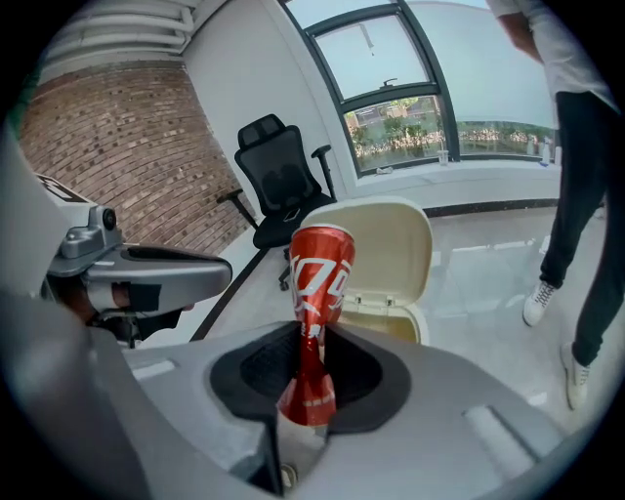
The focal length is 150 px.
Which is nearer in depth, the red drink can seen at (x=321, y=282) or the spot at pixel (x=412, y=126)?
A: the spot at pixel (x=412, y=126)
B: the red drink can seen at (x=321, y=282)
=> B: the red drink can seen at (x=321, y=282)
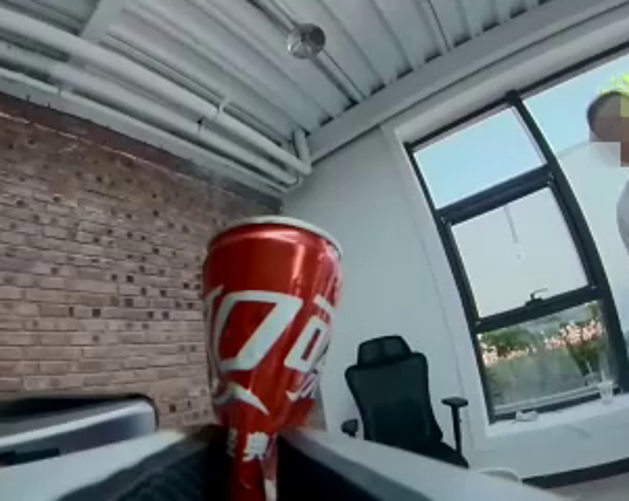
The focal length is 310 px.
Which is nearer in depth, the can seen at (x=270, y=347) or the spot at pixel (x=385, y=410)?
A: the spot at pixel (x=385, y=410)
B: the can seen at (x=270, y=347)
=> B: the can seen at (x=270, y=347)
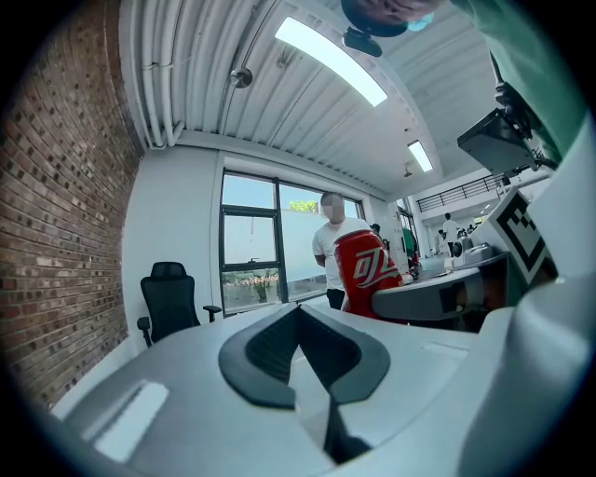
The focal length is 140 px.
Which is nearer in depth, the spot at pixel (x=330, y=259) or the can seen at (x=367, y=274)?
A: the can seen at (x=367, y=274)
B: the spot at pixel (x=330, y=259)
=> A: the can seen at (x=367, y=274)
